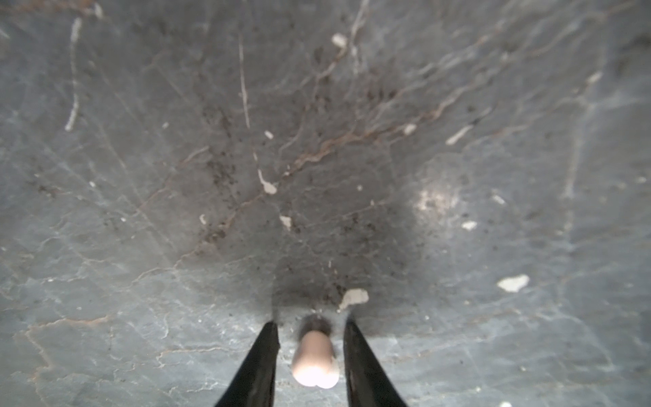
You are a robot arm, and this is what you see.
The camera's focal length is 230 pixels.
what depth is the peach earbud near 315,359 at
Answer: Depth: 4 inches.
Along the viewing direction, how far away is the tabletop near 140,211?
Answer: 3 inches or so.
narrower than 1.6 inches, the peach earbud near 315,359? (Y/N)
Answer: Y
